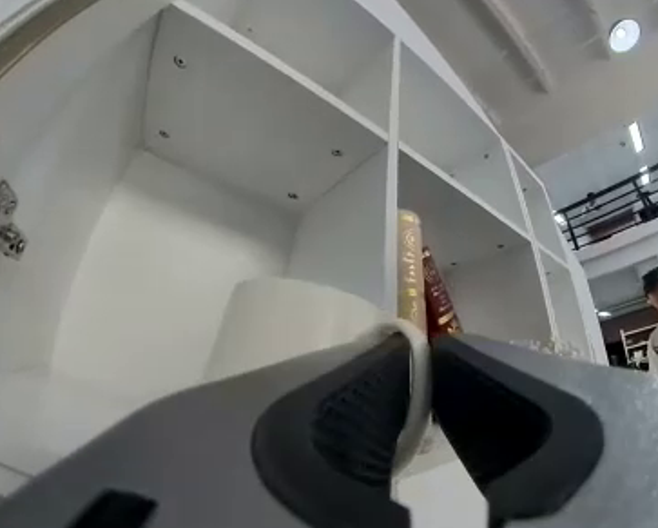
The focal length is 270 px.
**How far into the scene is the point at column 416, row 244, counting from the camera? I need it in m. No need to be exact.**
0.26 m

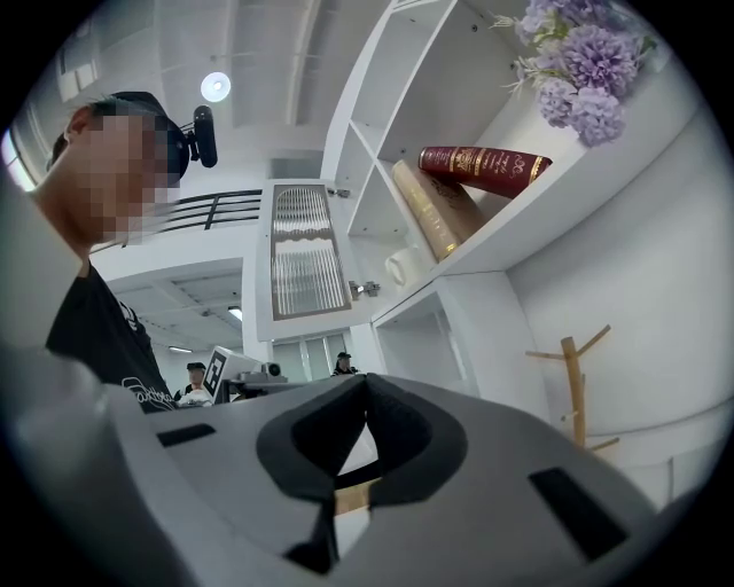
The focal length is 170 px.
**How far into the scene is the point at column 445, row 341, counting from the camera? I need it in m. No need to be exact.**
0.52 m

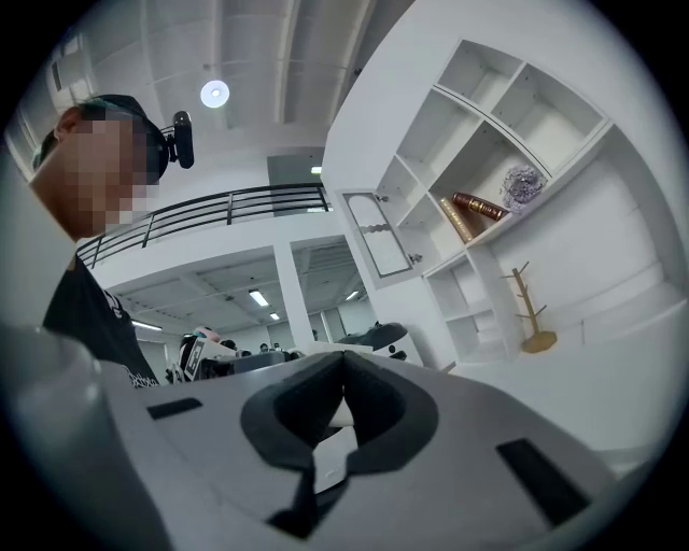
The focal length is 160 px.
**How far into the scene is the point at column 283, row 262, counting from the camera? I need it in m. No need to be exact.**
1.84 m

